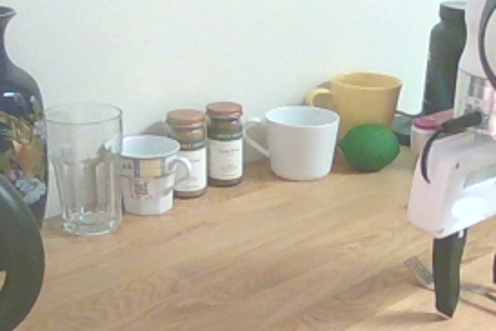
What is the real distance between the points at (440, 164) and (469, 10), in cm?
12.8
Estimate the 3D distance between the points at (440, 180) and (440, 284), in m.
0.130
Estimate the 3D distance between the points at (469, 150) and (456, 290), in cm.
14.3
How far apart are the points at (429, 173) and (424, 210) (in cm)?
3.1
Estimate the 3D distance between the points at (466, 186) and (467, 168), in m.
0.015
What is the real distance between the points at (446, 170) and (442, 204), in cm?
2.9
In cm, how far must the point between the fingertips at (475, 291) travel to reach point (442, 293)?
5.3
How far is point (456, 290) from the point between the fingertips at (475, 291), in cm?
5.5
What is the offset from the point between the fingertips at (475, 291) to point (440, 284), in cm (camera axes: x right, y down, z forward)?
-4.1, -1.0, -3.9
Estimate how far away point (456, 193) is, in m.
0.581
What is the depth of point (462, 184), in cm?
58.2
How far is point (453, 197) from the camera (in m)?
0.579
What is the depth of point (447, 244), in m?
0.627
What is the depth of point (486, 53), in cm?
46.9
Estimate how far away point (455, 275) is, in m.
0.639
